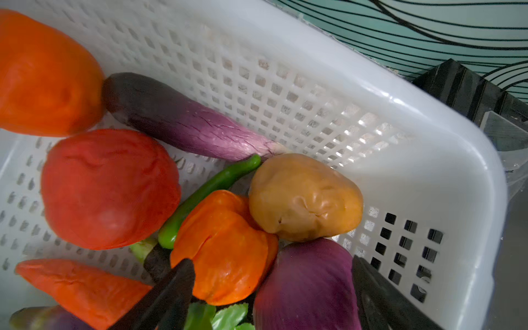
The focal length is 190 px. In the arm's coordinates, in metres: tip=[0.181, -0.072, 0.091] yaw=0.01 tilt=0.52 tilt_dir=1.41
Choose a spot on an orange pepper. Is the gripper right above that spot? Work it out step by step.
Orange pepper: at (225, 251)
Going straight down, the gripper lands at: (264, 243)
Offset right in the image ≈ -0.025 m
Offset up in the image ≈ 0.000 m
Image right, in the arm's axes = (cos(yaw), sin(yaw)) = (cos(0.01), sin(0.01)) = (1.000, 0.010)
Image up, in the arm's axes = (-sin(yaw), cos(yaw)) = (-0.010, 1.000)
Move = offset right · image right + offset up · image up = -0.025 · (1.000, 0.010) + 0.000 · (-0.010, 1.000) = (-0.025, 0.000) m
Goal = tip + move = (0.181, -0.072) + (-0.025, 0.000) = (0.156, -0.072) m
Length of the move = √((-0.025)² + 0.000²) = 0.025 m
Lined up (within 0.02 m)? 0.025 ≥ 0.02, so no
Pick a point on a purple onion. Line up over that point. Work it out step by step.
Purple onion: at (308, 285)
Going straight down, the gripper lands at: (264, 243)
Offset right in the image ≈ 0.022 m
Offset up in the image ≈ -0.012 m
Image right, in the arm's axes = (cos(yaw), sin(yaw)) = (cos(0.01), sin(0.01)) = (1.000, 0.010)
Image up, in the arm's axes = (-sin(yaw), cos(yaw)) = (-0.010, 1.000)
Move = offset right · image right + offset up · image up = 0.022 · (1.000, 0.010) + (-0.012) · (-0.010, 1.000) = (0.022, -0.012) m
Goal = tip + move = (0.181, -0.072) + (0.022, -0.012) = (0.203, -0.084) m
Length of the move = √(0.022² + (-0.012)²) = 0.025 m
Lined up before the move (within 0.02 m)? 0.025 ≥ 0.02, so no
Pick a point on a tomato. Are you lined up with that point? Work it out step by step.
Tomato: at (109, 188)
Going straight down, the gripper lands at: (264, 243)
Offset right in the image ≈ -0.089 m
Offset up in the image ≈ 0.038 m
Image right, in the arm's axes = (cos(yaw), sin(yaw)) = (cos(0.01), sin(0.01)) = (1.000, 0.010)
Image up, in the arm's axes = (-sin(yaw), cos(yaw)) = (-0.010, 1.000)
Move = offset right · image right + offset up · image up = -0.089 · (1.000, 0.010) + 0.038 · (-0.010, 1.000) = (-0.089, 0.037) m
Goal = tip + move = (0.181, -0.072) + (-0.089, 0.037) = (0.092, -0.035) m
Length of the move = √((-0.089)² + 0.037²) = 0.096 m
Lined up (within 0.02 m)? 0.096 ≥ 0.02, so no
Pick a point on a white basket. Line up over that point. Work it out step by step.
White basket: at (428, 143)
Going straight down, the gripper lands at: (264, 243)
Offset right in the image ≈ 0.085 m
Offset up in the image ≈ 0.059 m
Image right, in the arm's axes = (cos(yaw), sin(yaw)) = (cos(0.01), sin(0.01)) = (1.000, 0.010)
Image up, in the arm's axes = (-sin(yaw), cos(yaw)) = (-0.010, 1.000)
Move = offset right · image right + offset up · image up = 0.085 · (1.000, 0.010) + 0.059 · (-0.010, 1.000) = (0.084, 0.060) m
Goal = tip + move = (0.181, -0.072) + (0.084, 0.060) = (0.265, -0.012) m
Length of the move = √(0.084² + 0.060²) = 0.103 m
Lined up before the move (within 0.02 m)? 0.103 ≥ 0.02, so no
